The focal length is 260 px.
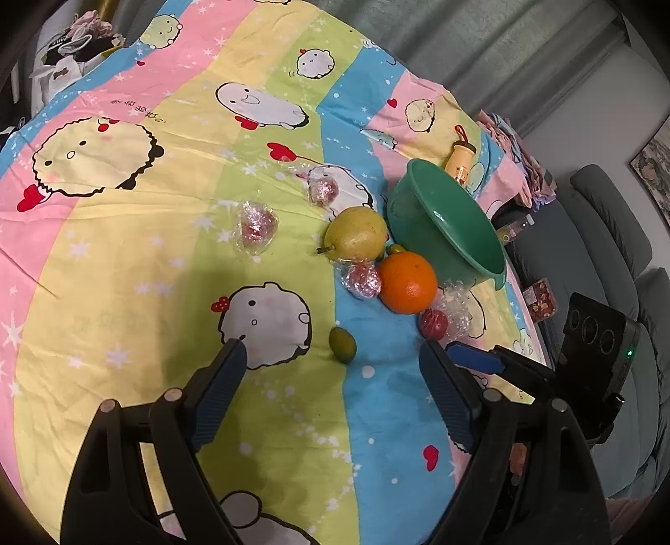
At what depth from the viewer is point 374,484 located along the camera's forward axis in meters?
0.140

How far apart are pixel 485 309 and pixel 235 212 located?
391 mm

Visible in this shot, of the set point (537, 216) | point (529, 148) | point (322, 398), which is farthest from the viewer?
point (529, 148)

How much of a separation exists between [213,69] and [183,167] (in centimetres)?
31.5

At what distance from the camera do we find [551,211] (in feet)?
2.400

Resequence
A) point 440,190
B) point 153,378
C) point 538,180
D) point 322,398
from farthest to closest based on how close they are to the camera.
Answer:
point 538,180
point 440,190
point 322,398
point 153,378

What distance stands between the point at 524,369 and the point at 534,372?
0.036 ft

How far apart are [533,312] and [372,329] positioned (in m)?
0.740

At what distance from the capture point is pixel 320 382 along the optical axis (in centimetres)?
16.9

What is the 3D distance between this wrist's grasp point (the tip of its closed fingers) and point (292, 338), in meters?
0.059

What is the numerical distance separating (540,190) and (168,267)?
40.61 inches

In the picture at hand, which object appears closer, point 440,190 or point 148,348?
point 148,348

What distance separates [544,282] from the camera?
62.6 cm

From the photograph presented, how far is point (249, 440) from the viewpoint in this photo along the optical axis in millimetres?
123

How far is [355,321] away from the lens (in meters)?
0.220

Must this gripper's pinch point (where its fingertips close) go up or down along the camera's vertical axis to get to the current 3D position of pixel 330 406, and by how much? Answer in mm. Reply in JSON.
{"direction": "down", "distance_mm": 58}

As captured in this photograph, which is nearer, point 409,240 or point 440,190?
point 409,240

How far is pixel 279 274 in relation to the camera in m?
0.204

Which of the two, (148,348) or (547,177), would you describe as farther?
(547,177)

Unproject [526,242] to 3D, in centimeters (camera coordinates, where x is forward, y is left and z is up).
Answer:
(73.8, -68.6, 11.4)

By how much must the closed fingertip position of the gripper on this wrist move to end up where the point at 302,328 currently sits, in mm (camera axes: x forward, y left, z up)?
(58, 25, -6)

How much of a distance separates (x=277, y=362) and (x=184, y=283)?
84 millimetres

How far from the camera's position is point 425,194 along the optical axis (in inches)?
15.67

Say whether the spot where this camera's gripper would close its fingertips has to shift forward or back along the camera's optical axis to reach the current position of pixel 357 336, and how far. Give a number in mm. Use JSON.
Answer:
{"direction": "forward", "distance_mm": 81}

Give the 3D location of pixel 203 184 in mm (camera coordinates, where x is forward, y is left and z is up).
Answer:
(203, 122, 82)

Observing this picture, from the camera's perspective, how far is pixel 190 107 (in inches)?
9.59

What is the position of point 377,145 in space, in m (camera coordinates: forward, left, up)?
(0.492, -0.088, 0.273)
